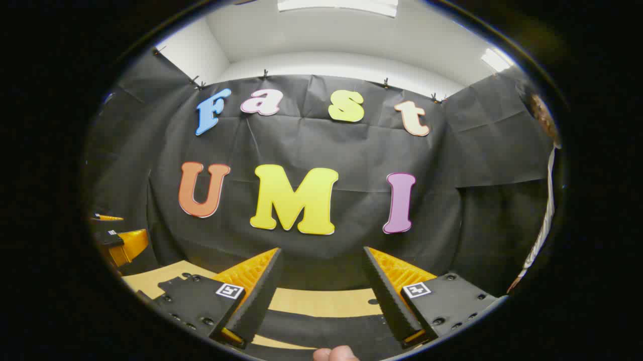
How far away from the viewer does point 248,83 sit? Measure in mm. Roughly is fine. I'd estimate 708 mm.
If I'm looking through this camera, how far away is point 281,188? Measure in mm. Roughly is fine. That's 628 mm.
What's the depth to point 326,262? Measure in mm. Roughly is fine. The depth is 587 mm.
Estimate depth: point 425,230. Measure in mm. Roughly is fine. Roughly 655 mm.
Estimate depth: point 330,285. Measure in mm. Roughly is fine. Approximately 595 mm.
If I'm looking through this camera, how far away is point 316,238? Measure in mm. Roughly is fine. Somewhere near 599 mm.
